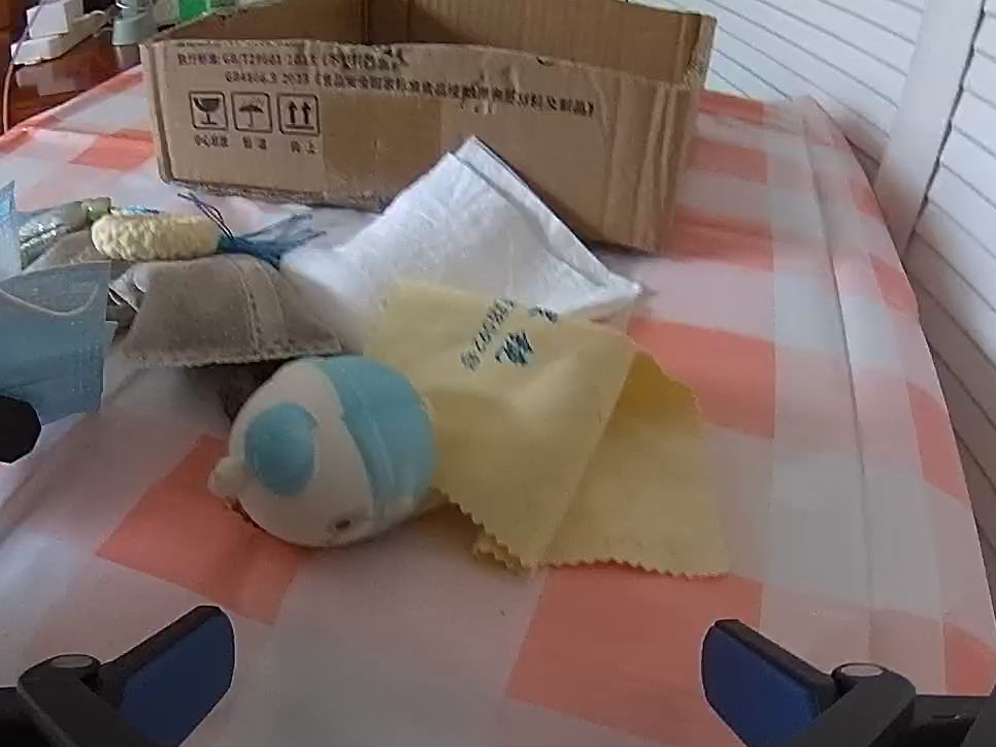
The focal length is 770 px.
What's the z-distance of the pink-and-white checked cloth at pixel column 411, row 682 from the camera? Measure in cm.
16.3
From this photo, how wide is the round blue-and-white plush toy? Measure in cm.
4.8
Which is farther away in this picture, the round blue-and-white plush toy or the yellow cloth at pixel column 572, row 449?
yellow cloth
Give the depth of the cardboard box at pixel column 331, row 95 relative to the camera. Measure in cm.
30.2
